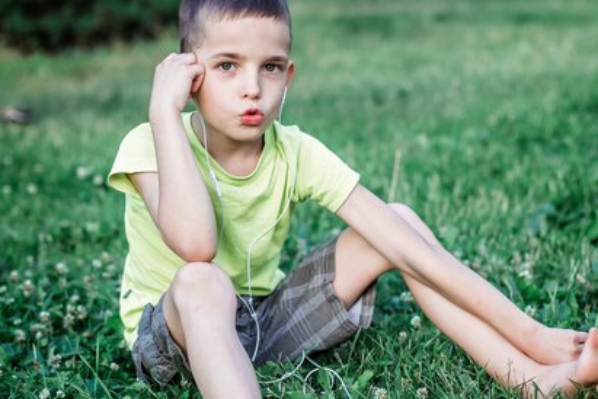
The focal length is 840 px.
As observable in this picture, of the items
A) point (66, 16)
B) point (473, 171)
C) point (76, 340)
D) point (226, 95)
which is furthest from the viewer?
point (66, 16)

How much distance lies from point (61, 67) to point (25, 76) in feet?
1.52

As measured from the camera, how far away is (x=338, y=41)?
1035 cm

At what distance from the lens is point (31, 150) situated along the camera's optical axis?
547 cm

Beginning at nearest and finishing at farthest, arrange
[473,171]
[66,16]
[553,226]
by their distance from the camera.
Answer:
[553,226] → [473,171] → [66,16]

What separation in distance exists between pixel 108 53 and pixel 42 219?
5850 mm

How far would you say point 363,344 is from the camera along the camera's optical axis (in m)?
2.75

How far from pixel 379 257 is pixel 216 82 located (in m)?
0.72

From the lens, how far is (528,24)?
10.5 m

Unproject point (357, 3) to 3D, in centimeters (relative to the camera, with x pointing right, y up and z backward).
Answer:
(107, 360, -1545)

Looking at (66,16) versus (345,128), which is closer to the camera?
(345,128)

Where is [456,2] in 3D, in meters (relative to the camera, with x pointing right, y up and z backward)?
(2.69, 3.37, -14.36)

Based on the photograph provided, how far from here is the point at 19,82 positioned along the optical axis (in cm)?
821

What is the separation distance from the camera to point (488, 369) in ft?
8.00

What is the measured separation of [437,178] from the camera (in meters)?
4.36

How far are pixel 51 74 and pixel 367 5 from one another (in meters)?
7.87

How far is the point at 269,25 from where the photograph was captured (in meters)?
2.37

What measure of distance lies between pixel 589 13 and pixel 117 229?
344 inches

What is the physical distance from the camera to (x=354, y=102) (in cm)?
668

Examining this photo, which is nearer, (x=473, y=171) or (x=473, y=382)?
(x=473, y=382)

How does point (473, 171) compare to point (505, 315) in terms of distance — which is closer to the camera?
point (505, 315)

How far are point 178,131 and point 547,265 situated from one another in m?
1.77

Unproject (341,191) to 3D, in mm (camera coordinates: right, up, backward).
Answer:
(127, 24, -2533)
